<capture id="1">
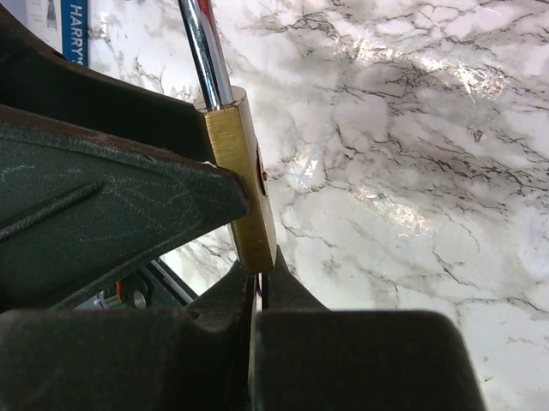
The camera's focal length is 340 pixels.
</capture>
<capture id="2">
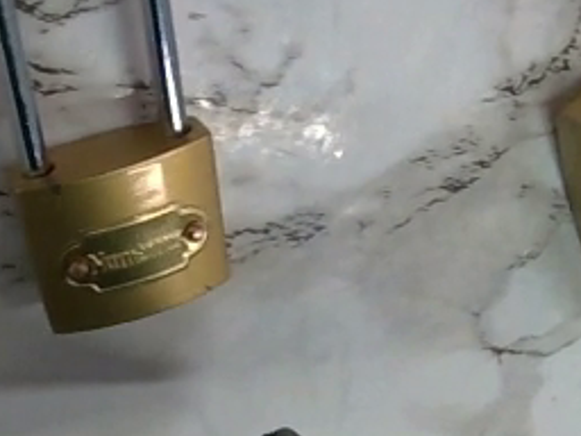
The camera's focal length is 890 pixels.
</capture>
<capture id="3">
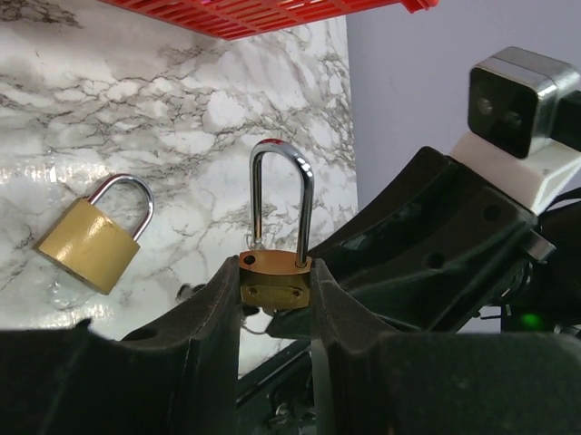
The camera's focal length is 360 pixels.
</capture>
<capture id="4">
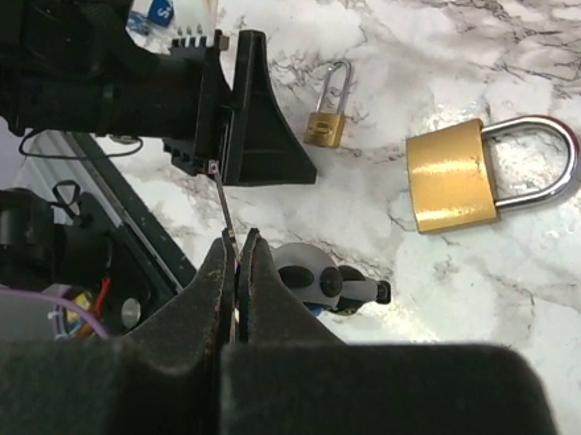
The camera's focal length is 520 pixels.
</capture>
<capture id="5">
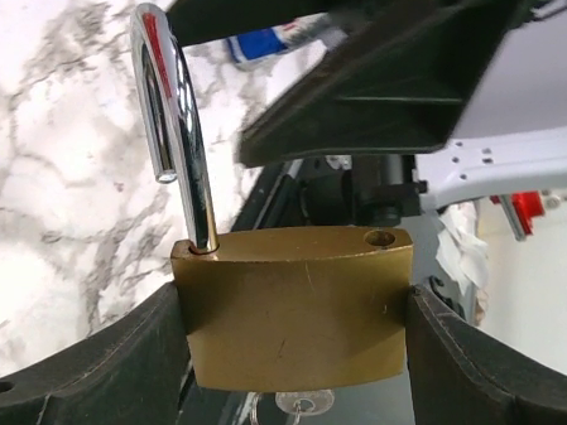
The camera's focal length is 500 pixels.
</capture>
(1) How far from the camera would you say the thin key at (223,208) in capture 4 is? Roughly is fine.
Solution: 46 cm
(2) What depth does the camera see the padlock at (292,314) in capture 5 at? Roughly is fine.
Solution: 14 cm
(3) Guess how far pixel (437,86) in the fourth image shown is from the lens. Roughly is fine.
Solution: 37 cm
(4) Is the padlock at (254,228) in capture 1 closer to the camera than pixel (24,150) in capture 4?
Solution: yes
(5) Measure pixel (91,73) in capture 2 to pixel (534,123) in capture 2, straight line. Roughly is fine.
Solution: 8 cm
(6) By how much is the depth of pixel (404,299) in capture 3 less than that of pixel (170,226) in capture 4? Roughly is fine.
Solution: 34 cm
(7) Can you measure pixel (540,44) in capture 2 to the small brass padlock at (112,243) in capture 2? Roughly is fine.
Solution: 8 cm
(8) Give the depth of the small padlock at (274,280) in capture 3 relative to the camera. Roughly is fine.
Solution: 14 cm
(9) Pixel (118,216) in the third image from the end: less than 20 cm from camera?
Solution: no
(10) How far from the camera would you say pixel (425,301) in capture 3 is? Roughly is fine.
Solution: 18 cm
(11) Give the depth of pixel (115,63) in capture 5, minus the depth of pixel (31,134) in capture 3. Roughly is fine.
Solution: 15 cm
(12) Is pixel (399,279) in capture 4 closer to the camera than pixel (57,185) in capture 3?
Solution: no
